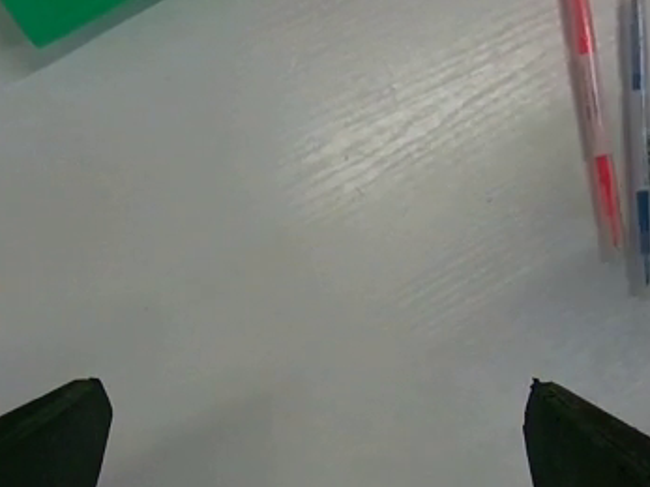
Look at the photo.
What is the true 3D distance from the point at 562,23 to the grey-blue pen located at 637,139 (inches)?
Approximately 2.6 in.
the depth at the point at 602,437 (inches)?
4.2 in.
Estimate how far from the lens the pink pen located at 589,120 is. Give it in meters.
0.358 m, roughly.
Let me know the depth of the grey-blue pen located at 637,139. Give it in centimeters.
Close to 36.2 cm.
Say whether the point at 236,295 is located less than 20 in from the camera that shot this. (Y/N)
Y
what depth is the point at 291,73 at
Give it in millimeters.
339 mm from the camera.
